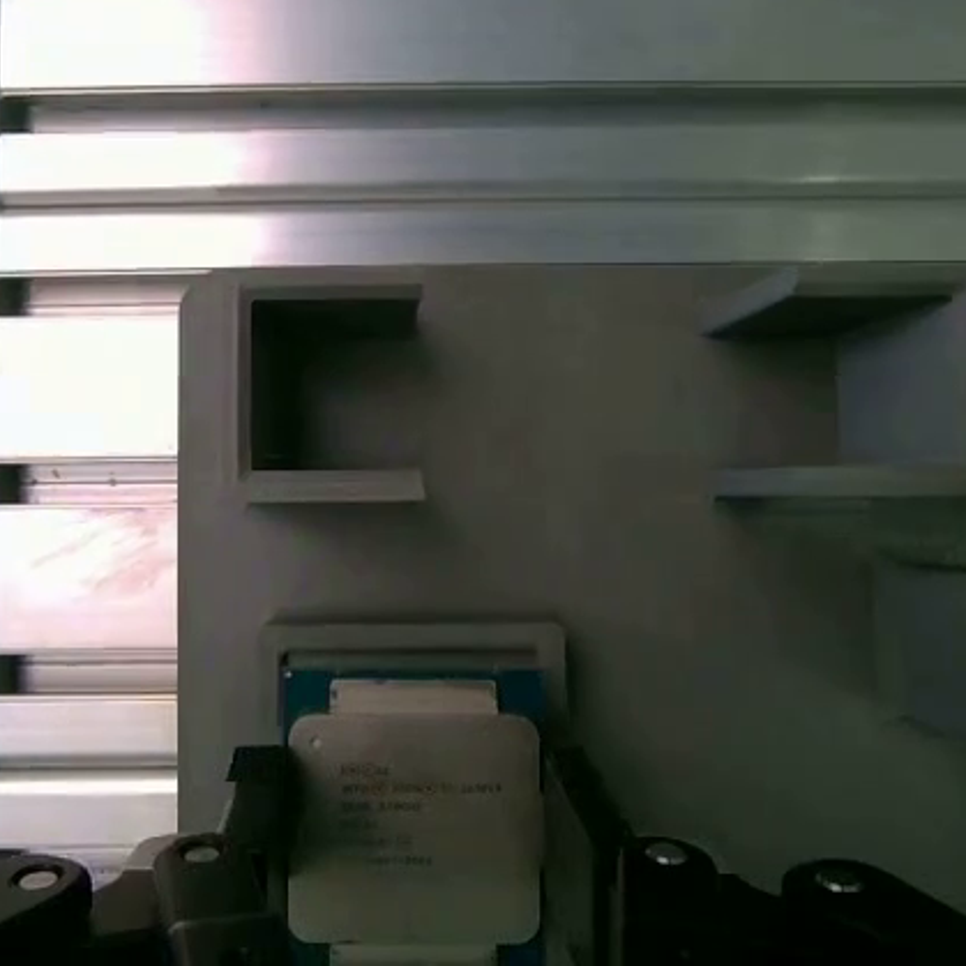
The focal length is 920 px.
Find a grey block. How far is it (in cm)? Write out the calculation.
Pixel: (911, 342)
Endpoints: (851, 280), (851, 496)
Apparent span = 496 − 280 = 216 px
Actual span ≈ 3.6 cm
Depth = focal length × actual span ÷ apparent span = 920 × 3.6 ÷ 216 = 15.3 cm
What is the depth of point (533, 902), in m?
0.150
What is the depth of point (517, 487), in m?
0.186
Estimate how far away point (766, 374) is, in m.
0.187
